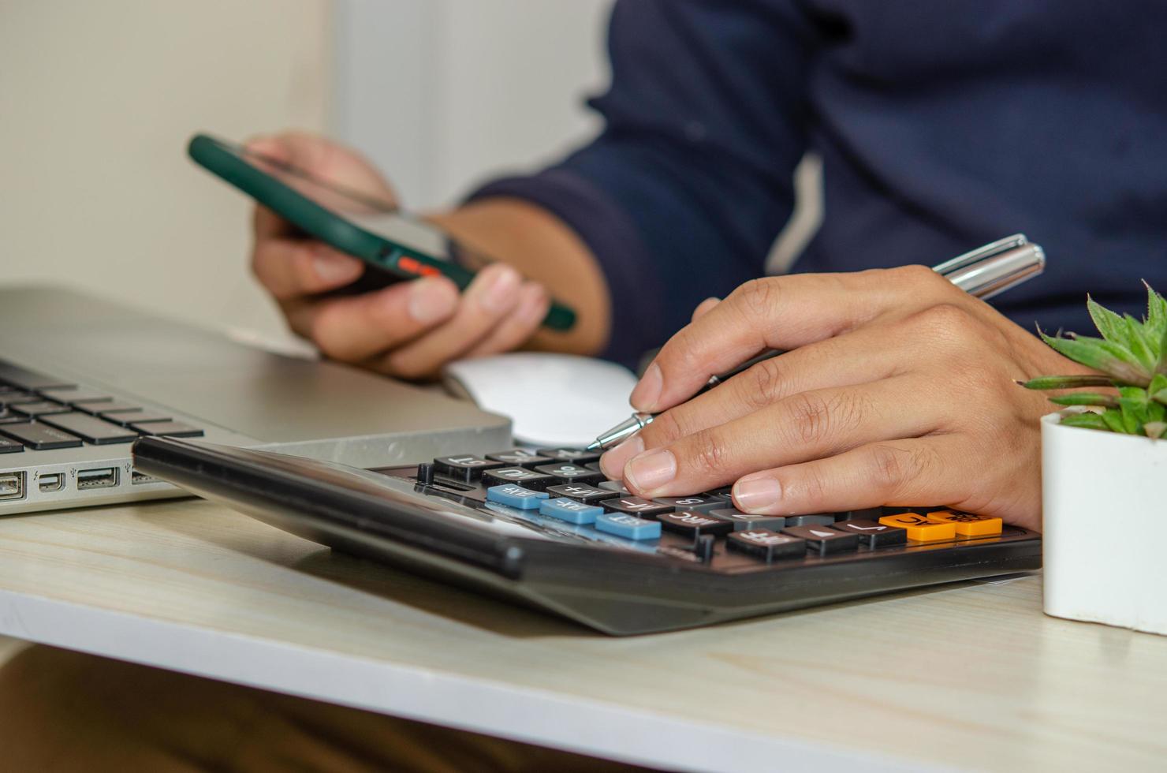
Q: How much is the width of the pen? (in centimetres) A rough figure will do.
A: 1
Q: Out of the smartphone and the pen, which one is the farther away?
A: smartphone
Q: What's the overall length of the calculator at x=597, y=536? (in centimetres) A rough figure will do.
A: 19
